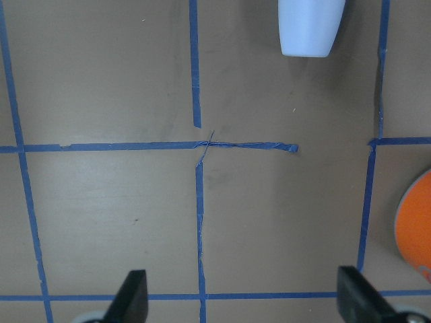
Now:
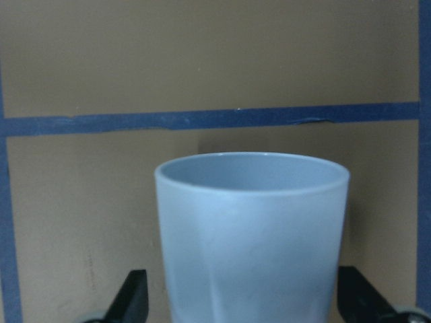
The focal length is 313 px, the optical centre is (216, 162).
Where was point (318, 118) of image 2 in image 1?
out of view
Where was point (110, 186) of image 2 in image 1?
out of view
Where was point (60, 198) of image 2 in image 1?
out of view
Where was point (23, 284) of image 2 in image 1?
[197, 26]
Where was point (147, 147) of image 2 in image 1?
out of view
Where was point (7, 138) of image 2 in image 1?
out of view
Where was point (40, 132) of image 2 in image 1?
out of view
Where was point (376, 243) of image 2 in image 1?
[361, 13]
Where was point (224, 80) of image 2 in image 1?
out of view
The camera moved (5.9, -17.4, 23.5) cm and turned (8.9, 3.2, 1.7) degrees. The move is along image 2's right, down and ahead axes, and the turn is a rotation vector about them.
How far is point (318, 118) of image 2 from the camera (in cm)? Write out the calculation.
Same point in image 1: out of view, so can't triangulate
Depth: about 17.4 cm
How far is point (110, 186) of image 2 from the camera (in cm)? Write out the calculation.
Same point in image 1: out of view, so can't triangulate
Depth: about 17.1 cm
